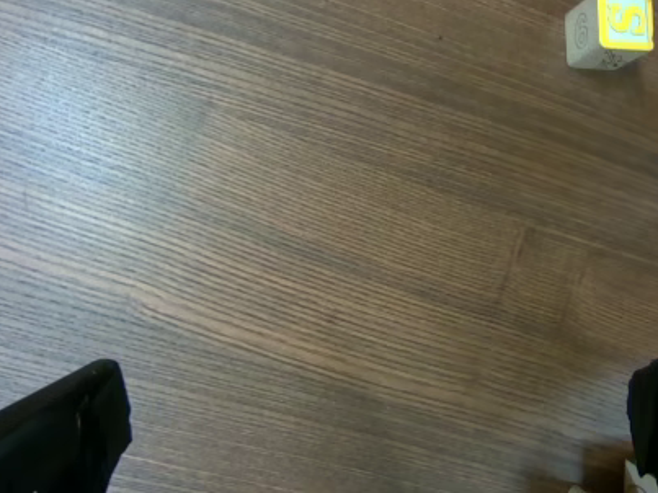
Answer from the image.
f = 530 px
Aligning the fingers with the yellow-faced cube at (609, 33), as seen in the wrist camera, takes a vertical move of 3.3 cm up.
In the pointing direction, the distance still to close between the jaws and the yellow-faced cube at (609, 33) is 19.0 cm.
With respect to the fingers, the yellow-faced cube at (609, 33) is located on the right.
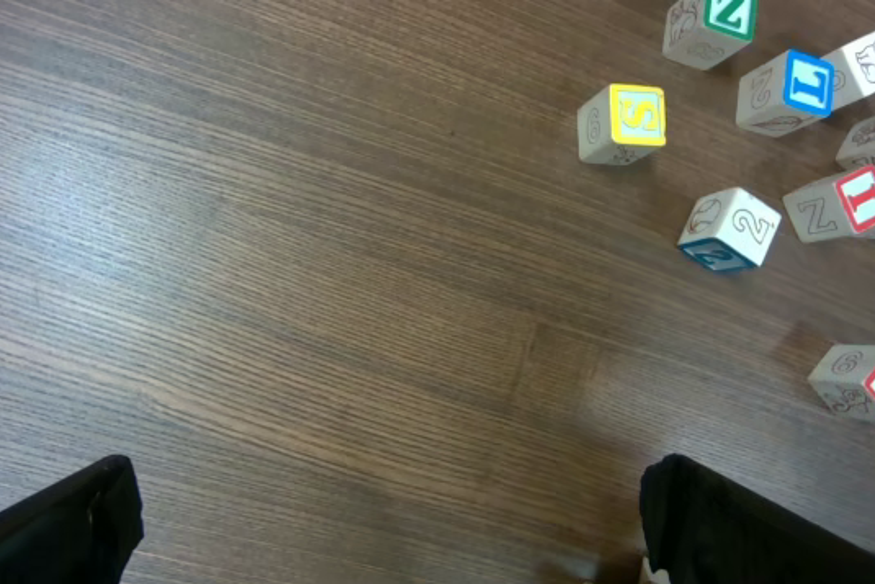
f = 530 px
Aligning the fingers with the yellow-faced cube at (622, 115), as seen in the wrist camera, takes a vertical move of 3.9 cm up.
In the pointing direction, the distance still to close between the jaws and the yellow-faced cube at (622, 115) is 19.4 cm.
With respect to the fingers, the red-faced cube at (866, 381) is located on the right.
